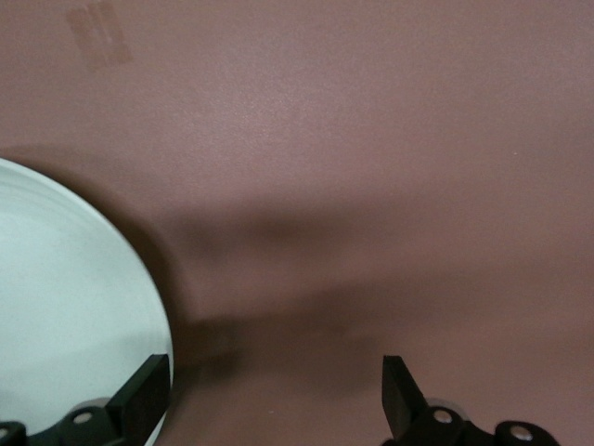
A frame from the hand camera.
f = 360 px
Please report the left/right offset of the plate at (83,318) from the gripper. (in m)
0.103 m to the left
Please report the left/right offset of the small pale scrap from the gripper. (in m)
0.088 m to the left
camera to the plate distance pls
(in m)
~0.187 m
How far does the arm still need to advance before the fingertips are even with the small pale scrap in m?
~0.020 m
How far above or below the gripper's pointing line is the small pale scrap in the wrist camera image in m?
0.158 m up
